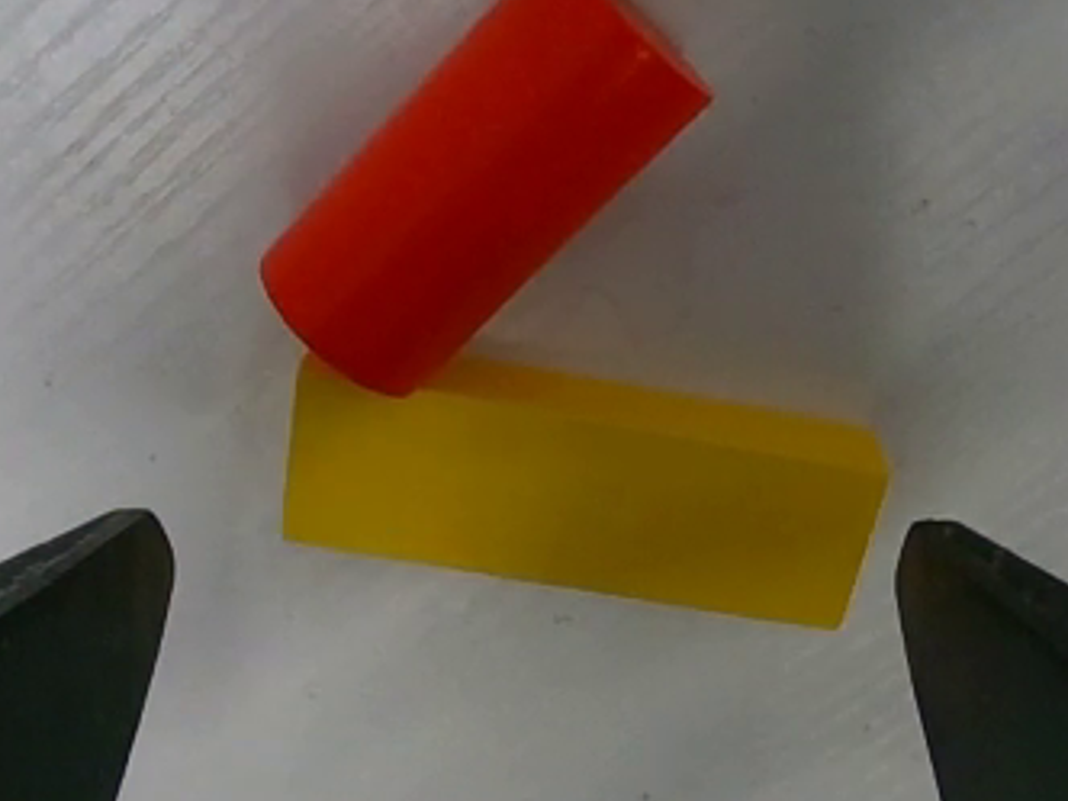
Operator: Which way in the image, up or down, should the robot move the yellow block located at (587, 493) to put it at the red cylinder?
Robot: Up
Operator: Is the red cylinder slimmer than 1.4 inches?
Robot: Yep
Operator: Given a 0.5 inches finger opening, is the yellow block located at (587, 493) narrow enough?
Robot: Nope
